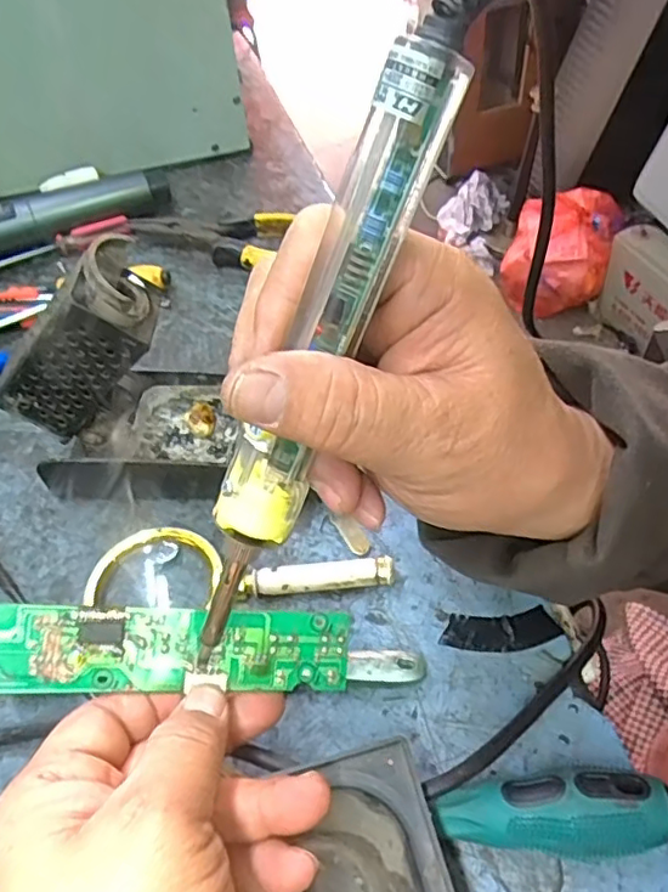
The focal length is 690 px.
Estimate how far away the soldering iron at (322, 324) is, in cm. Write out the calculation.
Edge pixels: (445, 39), (199, 664)
Physical span parallel to the image plane: about 20.1 cm
Apparent span = sqrt((445 - 199)^2 + (664 - 39)^2) = 672 px
Depth = focal length * physical span / apparent span = 690 * 20.1 / 672 = 20.6 cm
